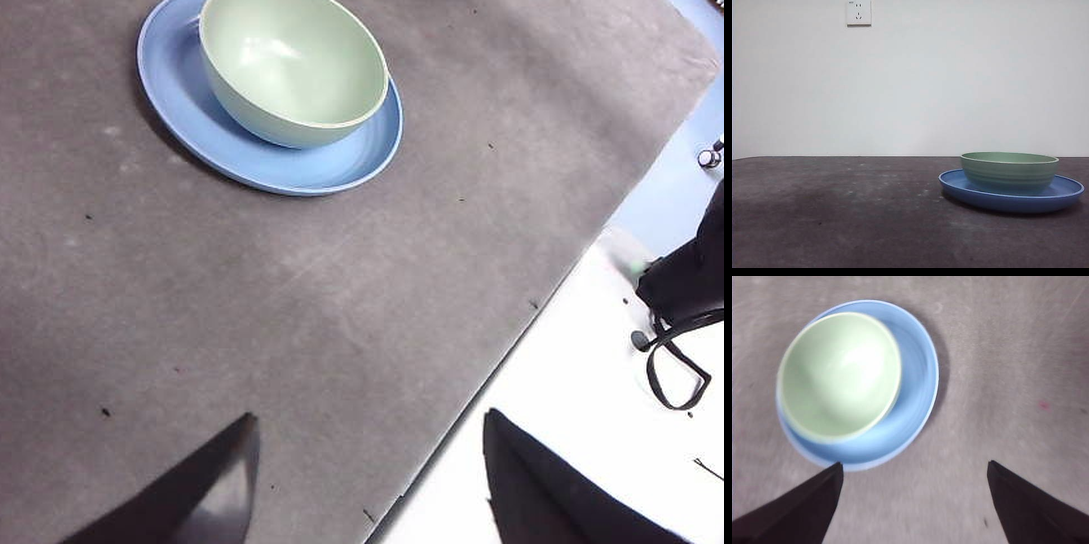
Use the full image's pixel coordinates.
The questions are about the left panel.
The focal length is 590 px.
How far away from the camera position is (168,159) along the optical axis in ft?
1.330

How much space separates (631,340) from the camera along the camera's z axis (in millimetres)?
499

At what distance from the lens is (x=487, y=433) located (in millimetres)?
113

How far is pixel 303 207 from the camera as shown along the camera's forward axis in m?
0.432

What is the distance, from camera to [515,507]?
0.321 feet

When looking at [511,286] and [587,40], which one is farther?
[587,40]

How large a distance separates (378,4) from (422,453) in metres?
0.430

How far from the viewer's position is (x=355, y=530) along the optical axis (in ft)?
1.099

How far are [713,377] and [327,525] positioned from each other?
1.244 feet

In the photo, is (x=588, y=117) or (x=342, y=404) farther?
(x=588, y=117)

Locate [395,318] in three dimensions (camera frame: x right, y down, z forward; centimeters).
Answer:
(2.3, 3.4, 41.5)

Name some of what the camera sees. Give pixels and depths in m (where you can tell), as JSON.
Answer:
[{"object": "cable", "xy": [704, 318]}, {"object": "bowl", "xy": [294, 58], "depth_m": 0.487}]

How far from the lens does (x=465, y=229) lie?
483mm

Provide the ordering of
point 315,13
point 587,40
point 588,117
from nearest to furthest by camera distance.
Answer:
point 315,13
point 588,117
point 587,40

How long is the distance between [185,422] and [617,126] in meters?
0.549

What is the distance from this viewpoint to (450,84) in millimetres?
566

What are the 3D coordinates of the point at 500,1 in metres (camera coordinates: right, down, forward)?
(0.156, -0.303, 0.669)

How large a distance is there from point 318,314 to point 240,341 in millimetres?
57
